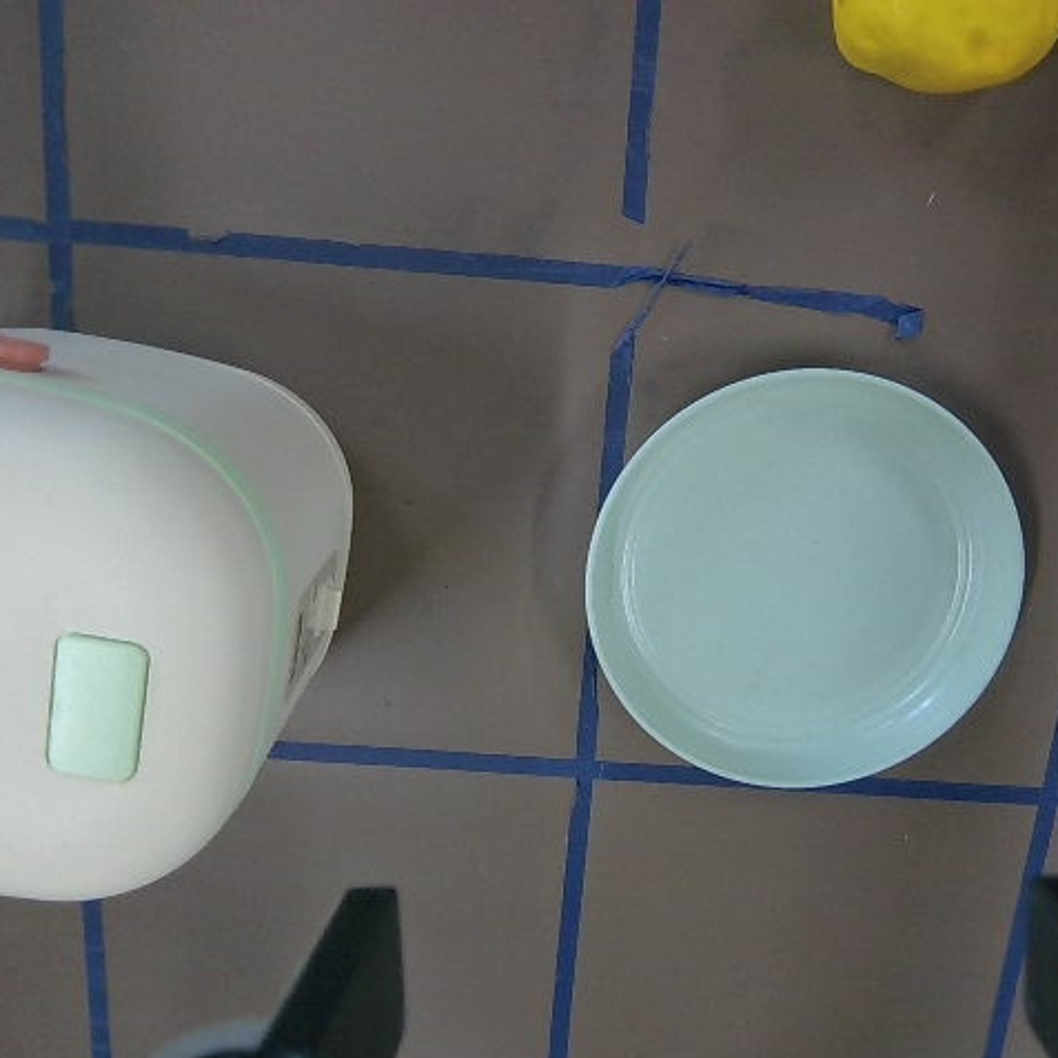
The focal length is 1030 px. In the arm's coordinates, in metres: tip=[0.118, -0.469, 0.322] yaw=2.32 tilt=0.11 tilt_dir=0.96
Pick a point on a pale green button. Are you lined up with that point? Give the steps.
Pale green button: pixel (100, 675)
Spot straight below the gripper: (641, 521)
Gap right in the image ≈ -0.163 m
Gap up in the image ≈ -0.008 m
Image right, in the arm's axes = (cos(yaw), sin(yaw)) = (cos(2.32), sin(2.32)) = (-0.681, 0.732)
Image up, in the arm's axes = (-sin(yaw), cos(yaw)) = (-0.732, -0.681)
Move = gap right · image right + gap up · image up = -0.163 · (-0.681, 0.732) + (-0.008) · (-0.732, -0.681) = (0.117, -0.114) m
New position = tip + move = (0.118, -0.469) + (0.117, -0.114) = (0.235, -0.583) m
Length of the move = √(0.117² + (-0.114)²) = 0.163 m
Lined up (within 0.02 m)? 0.163 ≥ 0.02, so no
